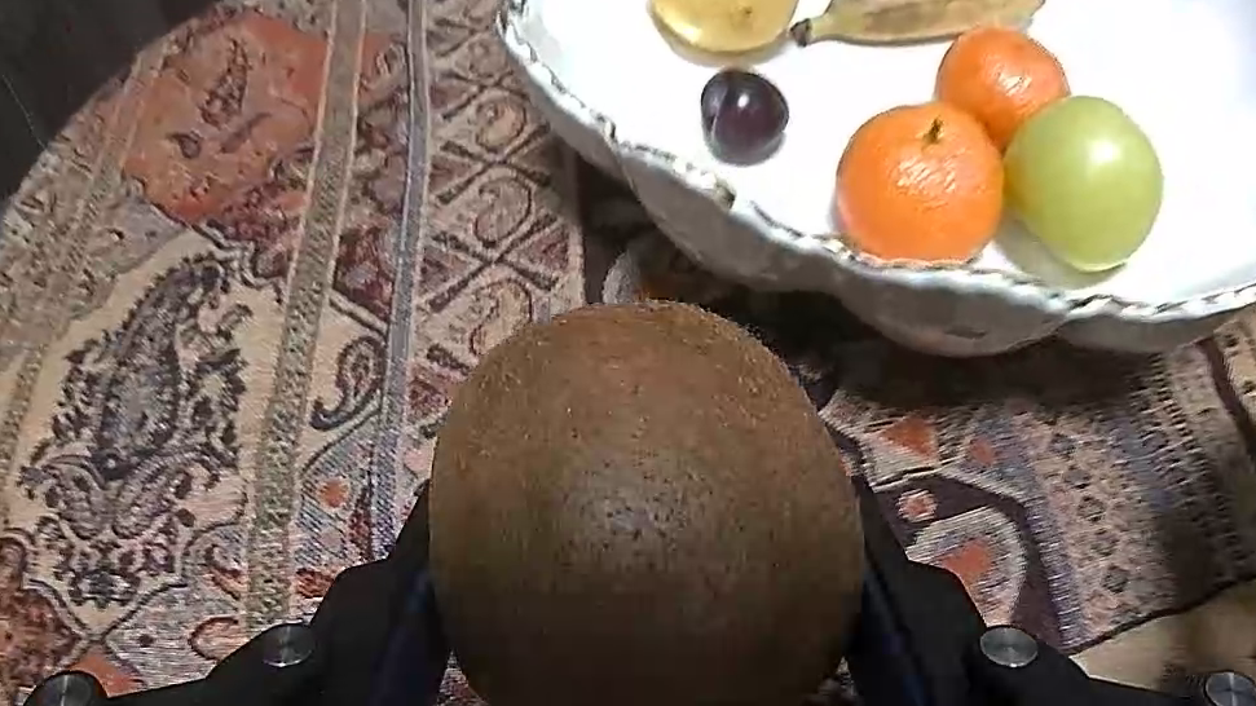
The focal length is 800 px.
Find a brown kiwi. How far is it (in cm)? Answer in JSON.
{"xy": [640, 524], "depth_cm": 8.2}
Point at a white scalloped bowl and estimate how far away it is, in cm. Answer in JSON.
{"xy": [1225, 34], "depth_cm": 23.2}
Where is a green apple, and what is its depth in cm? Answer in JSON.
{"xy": [1084, 181], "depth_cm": 18.5}
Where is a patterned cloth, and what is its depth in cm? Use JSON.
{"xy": [241, 241], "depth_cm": 23.9}
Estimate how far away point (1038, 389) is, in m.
0.20
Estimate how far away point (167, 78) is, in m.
0.31
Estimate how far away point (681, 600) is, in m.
0.08
